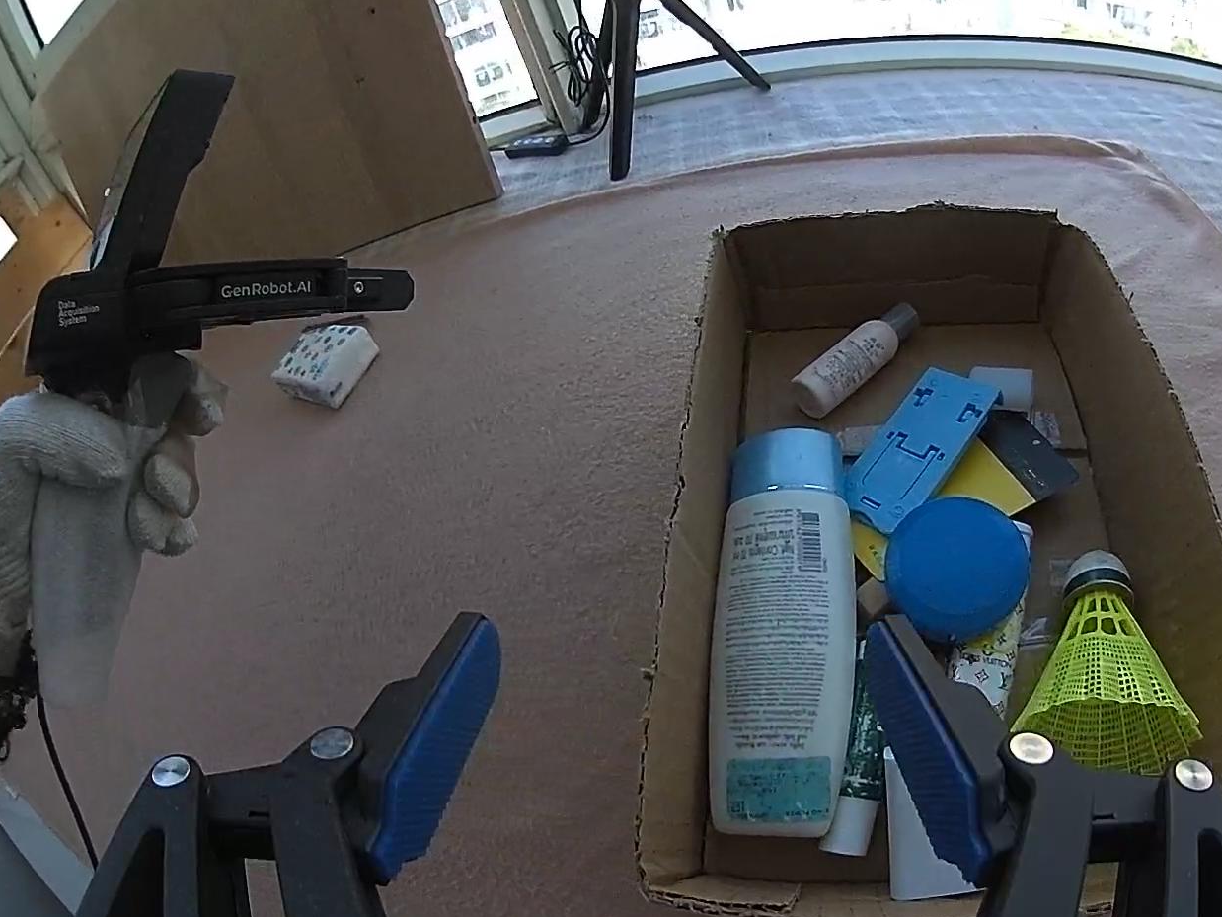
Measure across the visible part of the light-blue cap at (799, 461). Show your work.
Actual size ≈ 4.1 cm
Endpoints: (733, 467), (841, 458)
Apparent size = sqrt((841 - 733)^2 + (467 - 458)^2) = 108 px
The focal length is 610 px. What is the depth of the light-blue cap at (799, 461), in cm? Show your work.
Depth = focal length * actual size / apparent size = 610 * 4.1 / 108 = 23.2 cm
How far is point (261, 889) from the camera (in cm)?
18.4
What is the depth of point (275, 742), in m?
0.23
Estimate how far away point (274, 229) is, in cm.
48.5
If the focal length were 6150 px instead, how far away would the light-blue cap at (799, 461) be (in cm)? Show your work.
Depth = focal length * actual size / apparent size = 6150 * 4.1 / 108 = 233.5 cm
